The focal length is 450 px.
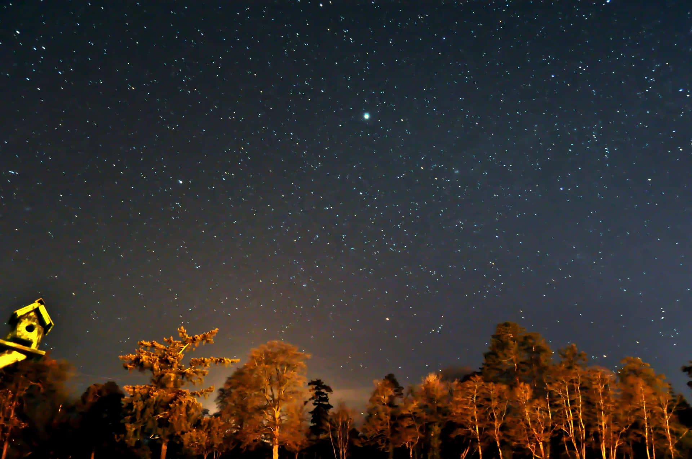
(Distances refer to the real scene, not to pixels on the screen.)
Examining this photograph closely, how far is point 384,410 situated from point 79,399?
103 ft

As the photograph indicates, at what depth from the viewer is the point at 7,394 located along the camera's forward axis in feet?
124

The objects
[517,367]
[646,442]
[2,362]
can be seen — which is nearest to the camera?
[2,362]

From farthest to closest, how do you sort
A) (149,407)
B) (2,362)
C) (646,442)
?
(646,442)
(149,407)
(2,362)

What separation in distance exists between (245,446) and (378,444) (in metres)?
15.3

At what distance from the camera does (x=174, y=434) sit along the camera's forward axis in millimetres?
26703

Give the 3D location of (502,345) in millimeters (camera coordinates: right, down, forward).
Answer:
(16988, 12521, 48469)

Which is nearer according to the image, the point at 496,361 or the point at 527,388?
the point at 527,388

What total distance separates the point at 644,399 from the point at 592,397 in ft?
12.2

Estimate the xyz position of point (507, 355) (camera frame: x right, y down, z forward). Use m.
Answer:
(17.19, 13.45, 47.62)

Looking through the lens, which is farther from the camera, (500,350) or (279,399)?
(500,350)

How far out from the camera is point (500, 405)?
40.2 meters

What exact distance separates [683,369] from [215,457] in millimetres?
50409

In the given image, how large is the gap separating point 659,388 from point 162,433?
41.6 meters

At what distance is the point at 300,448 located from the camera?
47.3 meters

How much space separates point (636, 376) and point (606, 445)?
7327mm

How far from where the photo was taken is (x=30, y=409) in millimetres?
42094

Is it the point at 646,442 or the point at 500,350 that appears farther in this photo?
the point at 500,350

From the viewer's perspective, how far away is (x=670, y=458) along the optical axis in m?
37.4

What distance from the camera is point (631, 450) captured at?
38.8m

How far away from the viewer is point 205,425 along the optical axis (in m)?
26.6

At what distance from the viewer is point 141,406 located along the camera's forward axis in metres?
25.6

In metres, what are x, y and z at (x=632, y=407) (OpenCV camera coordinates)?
(23.68, 14.75, 37.03)
